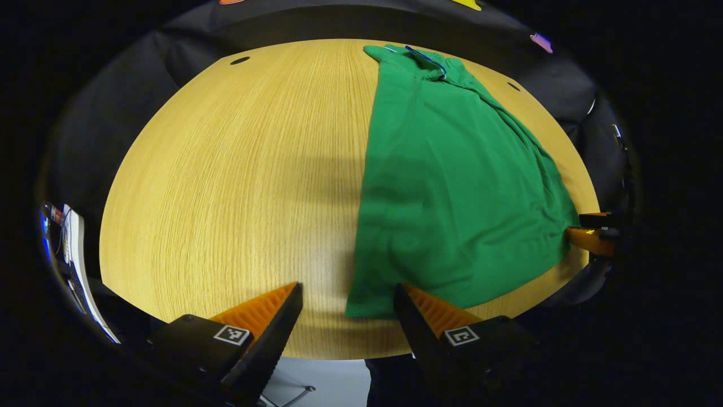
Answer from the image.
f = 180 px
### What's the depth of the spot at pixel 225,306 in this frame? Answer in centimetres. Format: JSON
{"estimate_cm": 10.6}

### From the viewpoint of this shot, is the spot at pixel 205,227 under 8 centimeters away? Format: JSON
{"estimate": false}

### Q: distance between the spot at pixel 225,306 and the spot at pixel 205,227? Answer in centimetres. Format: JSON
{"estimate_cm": 8.8}

